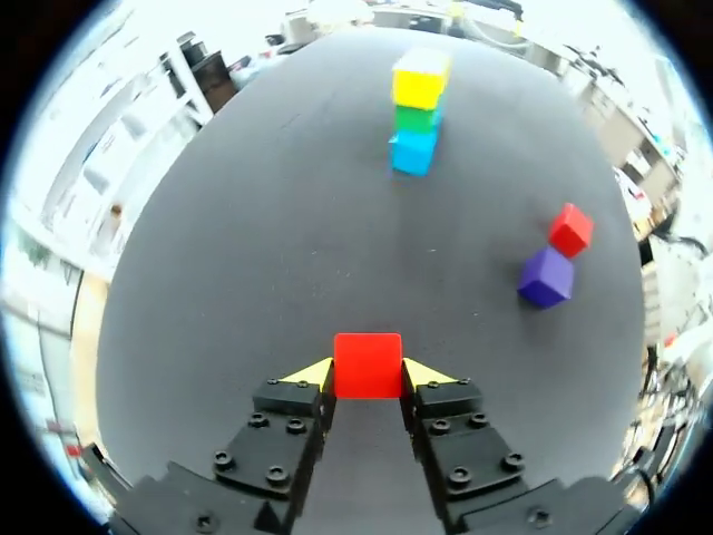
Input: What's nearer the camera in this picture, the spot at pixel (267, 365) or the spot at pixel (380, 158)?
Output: the spot at pixel (267, 365)
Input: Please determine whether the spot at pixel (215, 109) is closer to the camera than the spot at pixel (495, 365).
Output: no
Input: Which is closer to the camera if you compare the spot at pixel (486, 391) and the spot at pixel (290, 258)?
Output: the spot at pixel (486, 391)
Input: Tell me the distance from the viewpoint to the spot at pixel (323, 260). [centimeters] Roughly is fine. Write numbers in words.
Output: sixteen centimetres
